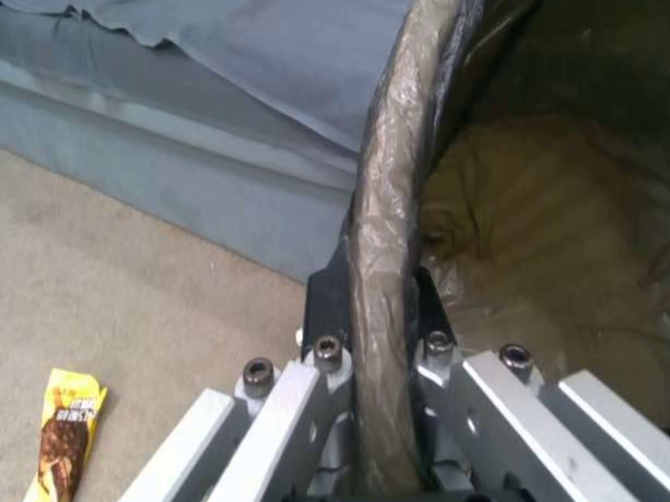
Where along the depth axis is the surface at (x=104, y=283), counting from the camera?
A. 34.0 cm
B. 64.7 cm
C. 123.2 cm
B
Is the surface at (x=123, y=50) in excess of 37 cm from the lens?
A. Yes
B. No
A
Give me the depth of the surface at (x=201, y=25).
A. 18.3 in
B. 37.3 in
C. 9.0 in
A
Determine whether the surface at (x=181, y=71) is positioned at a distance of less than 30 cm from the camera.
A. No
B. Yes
A
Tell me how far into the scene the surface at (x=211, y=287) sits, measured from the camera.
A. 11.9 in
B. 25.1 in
B
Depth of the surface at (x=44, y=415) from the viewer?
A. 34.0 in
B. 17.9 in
B
